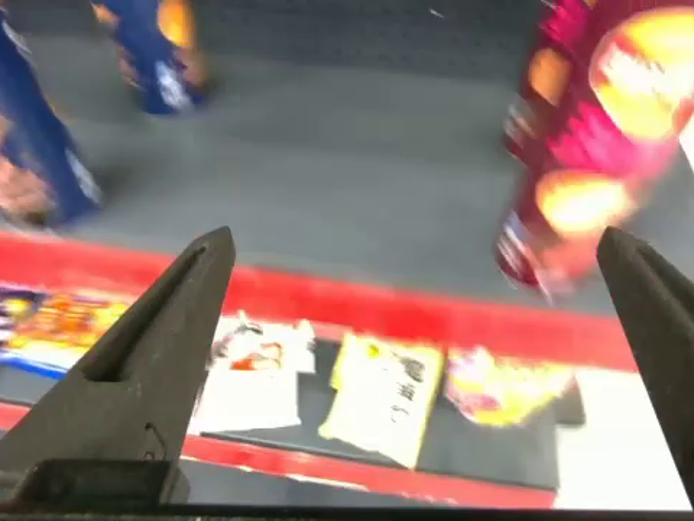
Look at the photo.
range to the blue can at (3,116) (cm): 27
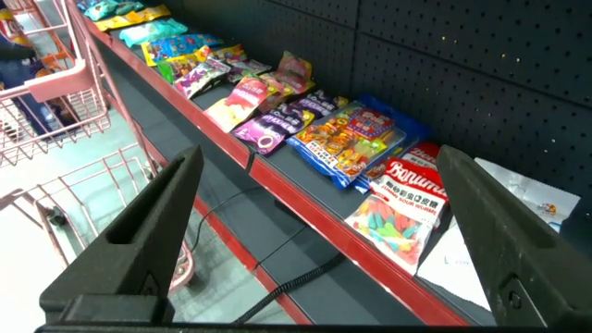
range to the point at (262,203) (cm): 103
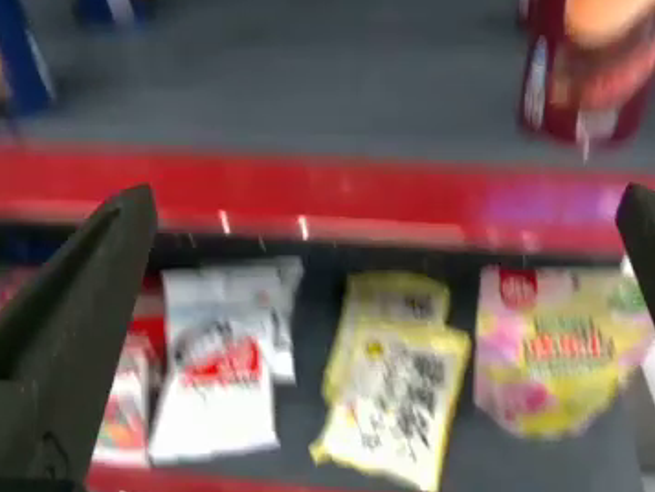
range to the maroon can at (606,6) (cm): 26
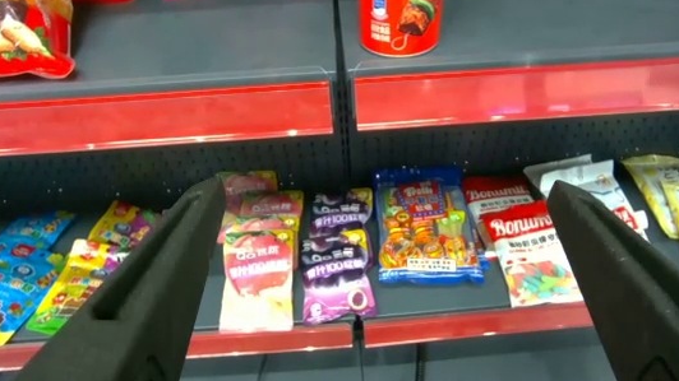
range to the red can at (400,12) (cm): 30
